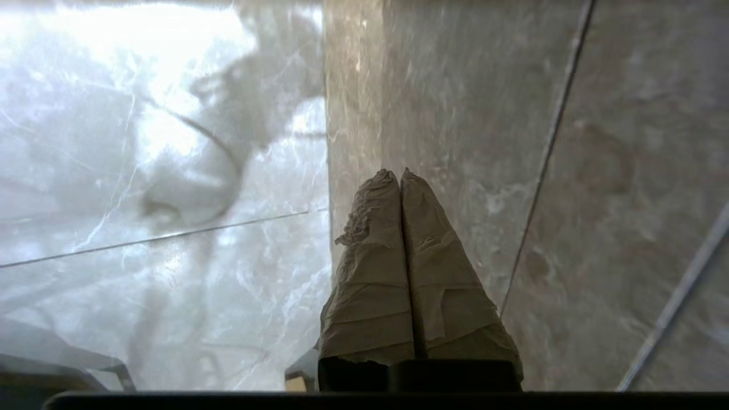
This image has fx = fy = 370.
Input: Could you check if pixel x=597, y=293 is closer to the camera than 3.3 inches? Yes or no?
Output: No
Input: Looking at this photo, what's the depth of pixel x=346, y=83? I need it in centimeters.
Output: Estimated at 50.5 centimeters.
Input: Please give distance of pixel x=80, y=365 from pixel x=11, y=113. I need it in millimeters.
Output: Estimated: 474 millimeters.
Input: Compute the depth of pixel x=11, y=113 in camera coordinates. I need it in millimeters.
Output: Pixel x=11, y=113 sits about 454 millimeters away.
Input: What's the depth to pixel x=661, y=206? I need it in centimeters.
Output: About 15.2 centimeters from the camera.
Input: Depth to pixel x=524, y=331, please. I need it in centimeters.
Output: Maybe 24.8 centimeters.
